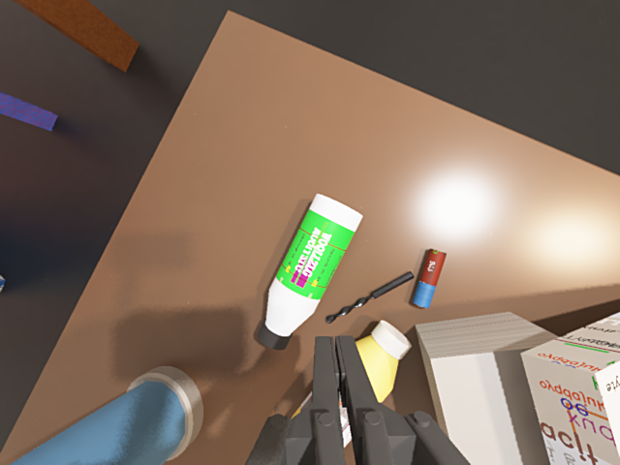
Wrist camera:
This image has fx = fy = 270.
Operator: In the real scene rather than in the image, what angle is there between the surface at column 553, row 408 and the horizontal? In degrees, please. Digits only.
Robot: 60
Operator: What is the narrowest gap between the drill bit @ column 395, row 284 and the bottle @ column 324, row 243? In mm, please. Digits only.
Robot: 17
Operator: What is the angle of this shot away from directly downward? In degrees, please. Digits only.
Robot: 14
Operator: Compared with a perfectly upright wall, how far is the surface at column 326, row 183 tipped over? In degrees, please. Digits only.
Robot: 90
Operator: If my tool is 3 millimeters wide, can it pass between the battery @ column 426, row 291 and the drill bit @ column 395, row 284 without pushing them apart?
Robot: Yes.
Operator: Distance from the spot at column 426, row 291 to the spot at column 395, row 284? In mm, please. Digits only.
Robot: 26
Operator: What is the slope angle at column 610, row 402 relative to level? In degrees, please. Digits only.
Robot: 29
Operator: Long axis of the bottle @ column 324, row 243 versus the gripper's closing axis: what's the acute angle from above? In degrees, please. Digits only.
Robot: 61
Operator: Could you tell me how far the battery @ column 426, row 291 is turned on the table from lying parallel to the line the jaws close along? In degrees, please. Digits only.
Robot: 71
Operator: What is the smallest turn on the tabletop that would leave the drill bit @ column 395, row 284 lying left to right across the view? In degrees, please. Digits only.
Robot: 31
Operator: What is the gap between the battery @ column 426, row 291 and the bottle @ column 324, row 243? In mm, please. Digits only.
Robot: 65
